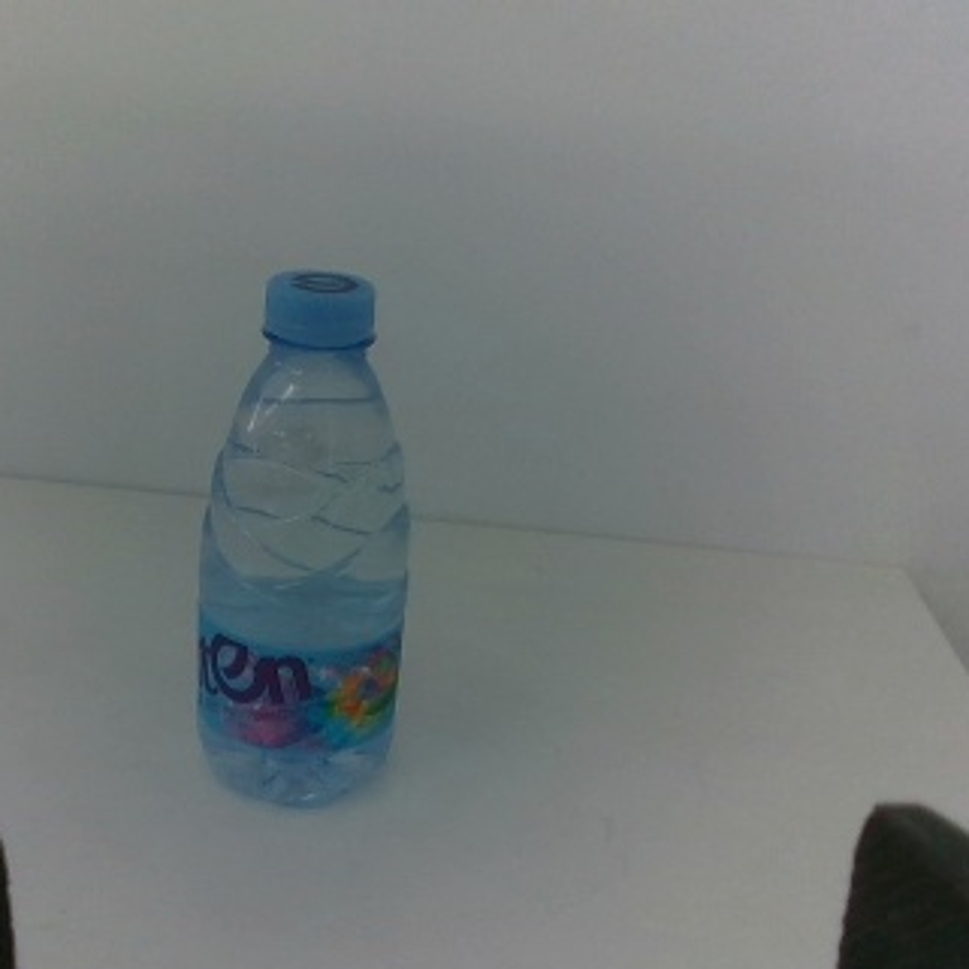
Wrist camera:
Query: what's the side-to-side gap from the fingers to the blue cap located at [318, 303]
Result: For the blue cap located at [318, 303]: 1.8 cm to the left.
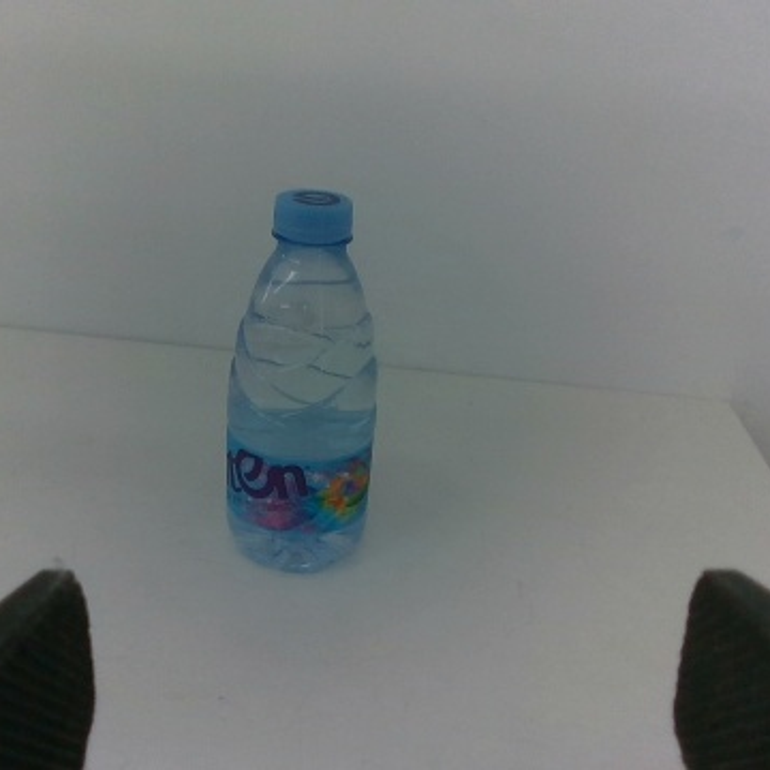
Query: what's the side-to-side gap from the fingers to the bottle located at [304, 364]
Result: For the bottle located at [304, 364]: 2.0 cm to the left.
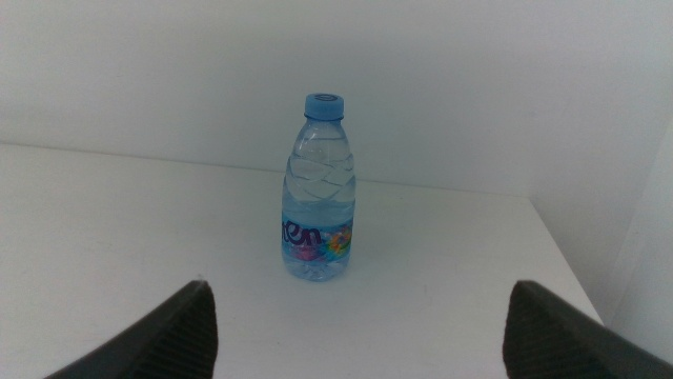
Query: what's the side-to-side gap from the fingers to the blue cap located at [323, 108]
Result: For the blue cap located at [323, 108]: 1.8 cm to the left.
